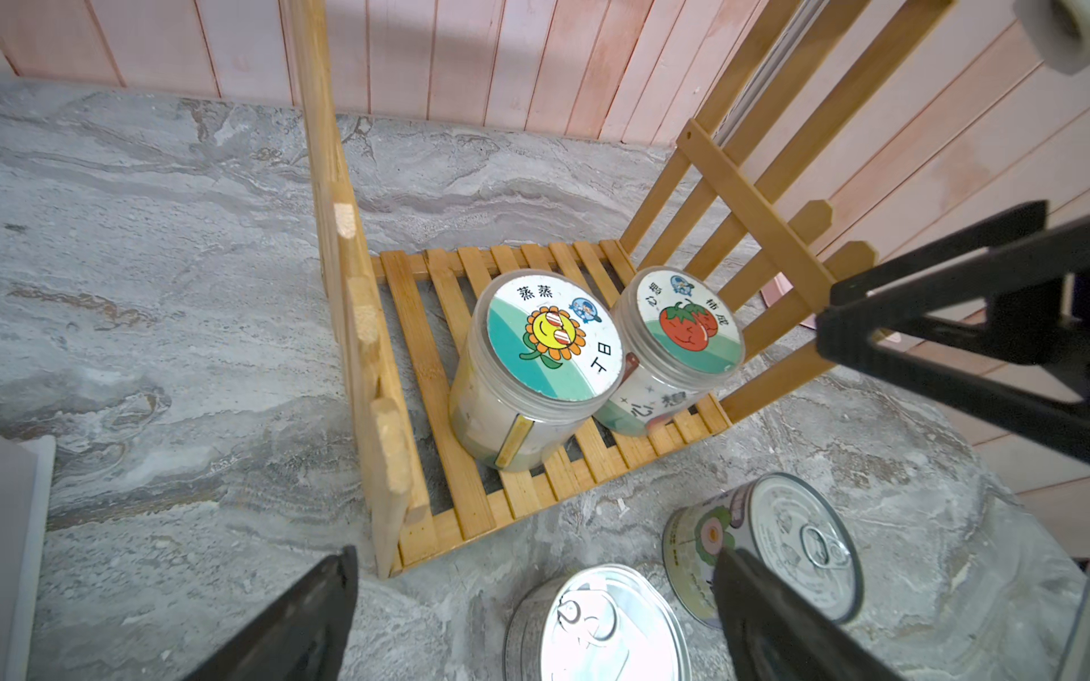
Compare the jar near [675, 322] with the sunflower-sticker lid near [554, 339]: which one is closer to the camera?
The sunflower-sticker lid, I think.
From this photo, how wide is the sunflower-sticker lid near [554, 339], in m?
About 0.073 meters.
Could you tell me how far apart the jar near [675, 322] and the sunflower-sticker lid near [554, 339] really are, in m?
Straight line: 0.084 meters.
